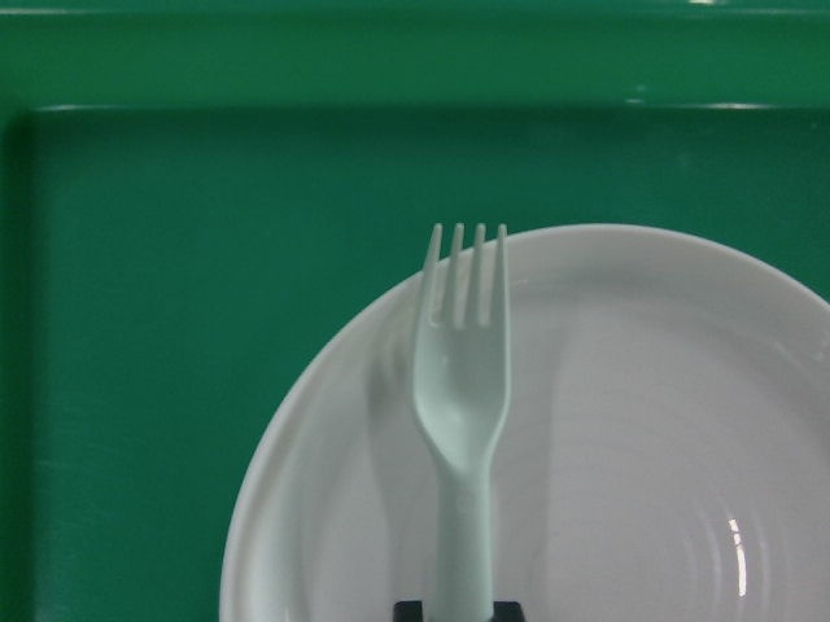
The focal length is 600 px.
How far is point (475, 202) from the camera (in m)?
0.17
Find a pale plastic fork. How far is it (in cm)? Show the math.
Position in the image: (459, 389)
Endpoints: (418, 422), (503, 422)
Size in the image = 503 - 418 = 85 px
Real size: about 2.2 cm
Distance = focal length * real size / size in the image = 600 * 2.2 / 85 = 15.5 cm
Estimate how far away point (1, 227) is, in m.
0.16
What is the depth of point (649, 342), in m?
0.17
